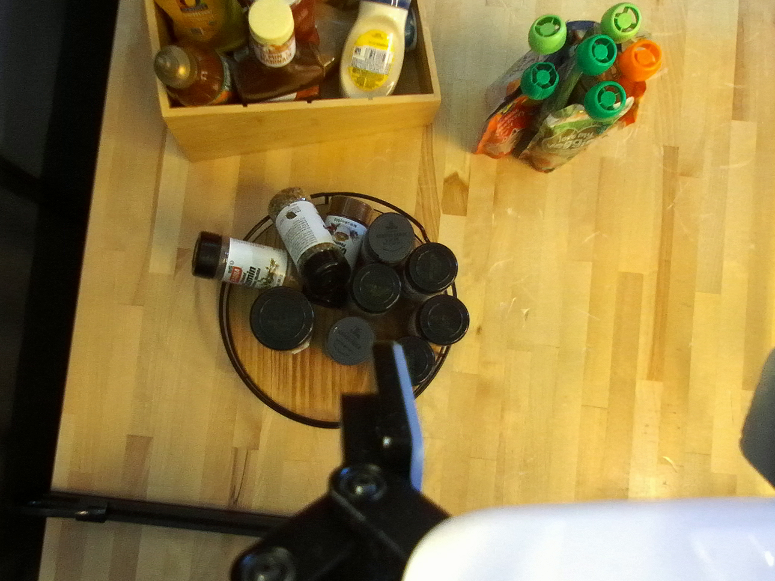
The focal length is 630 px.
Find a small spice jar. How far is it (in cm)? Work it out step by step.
Pixel: (279, 314)
Edge pixels: (249, 313), (313, 323)
Span in the image = sqrt((313 - 249)**2 + (323 - 313)**2) = 65 px
Actual span ~ 5.4 cm
Distance from the camera = focal length * actual span / span in the image = 630 * 5.4 / 65 = 52.3 cm
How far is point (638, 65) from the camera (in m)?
0.54
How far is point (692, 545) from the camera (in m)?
0.07
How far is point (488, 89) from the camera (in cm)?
69.9
